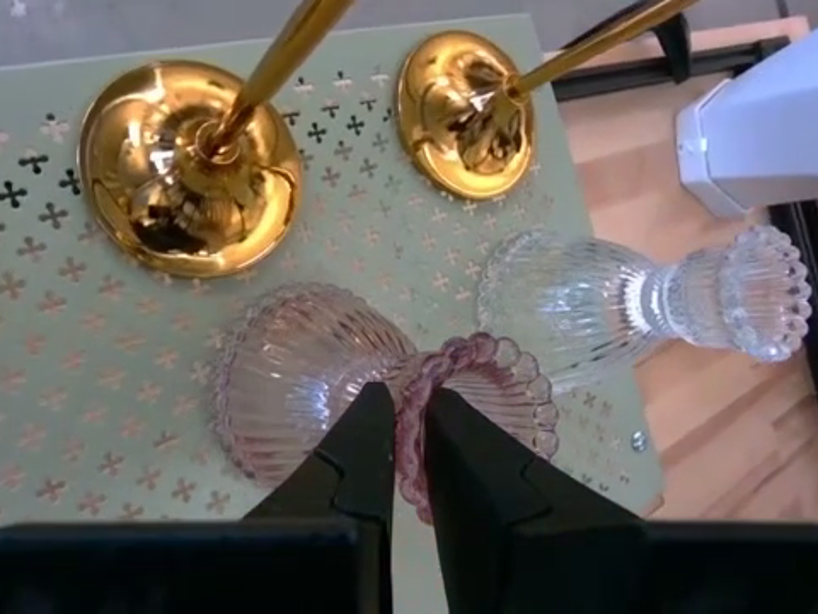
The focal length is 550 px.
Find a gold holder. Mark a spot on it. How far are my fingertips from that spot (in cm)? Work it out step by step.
Where the fingertips would meet: pixel (409, 409), depth ≈ 11.0 cm
Gold holder: pixel (191, 171), depth ≈ 15.6 cm
Ahead = object depth − fingertip depth = 15.6 − 11.0 = 4.6 cm
Right of the fingertips ≈ -5.7 cm
Down from the fingertips ≈ -5.9 cm
Straight-line distance = √(ahead² + right² + down²) = √(4.6² + (-5.7)² + (-5.9)²) = 9.4 cm
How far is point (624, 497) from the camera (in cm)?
24.3
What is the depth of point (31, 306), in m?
0.15
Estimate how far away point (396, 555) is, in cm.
19.1
